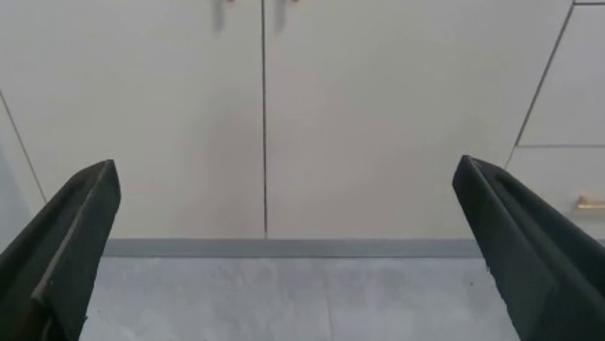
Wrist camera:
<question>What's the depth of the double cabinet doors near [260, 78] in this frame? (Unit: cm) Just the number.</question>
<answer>69.4</answer>
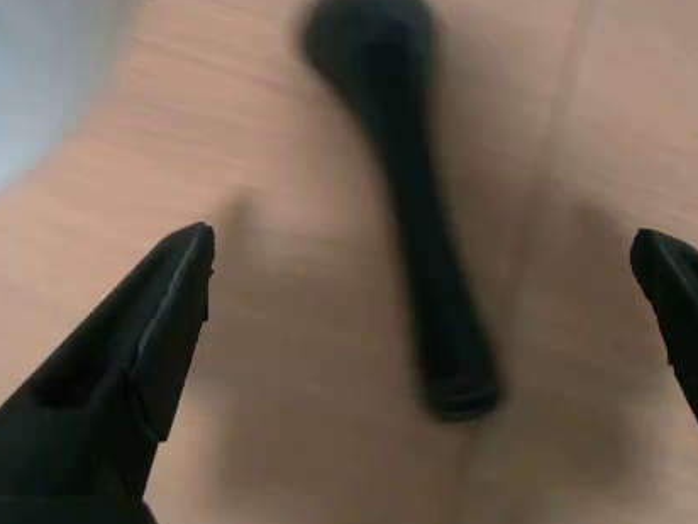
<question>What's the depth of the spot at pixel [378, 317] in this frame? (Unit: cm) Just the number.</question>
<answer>17.7</answer>
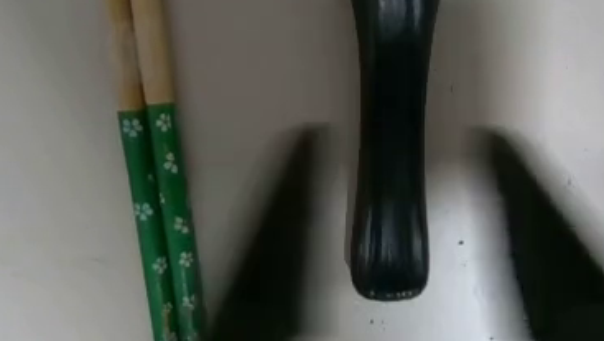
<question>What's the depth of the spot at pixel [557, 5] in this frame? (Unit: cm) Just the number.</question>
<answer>13.9</answer>
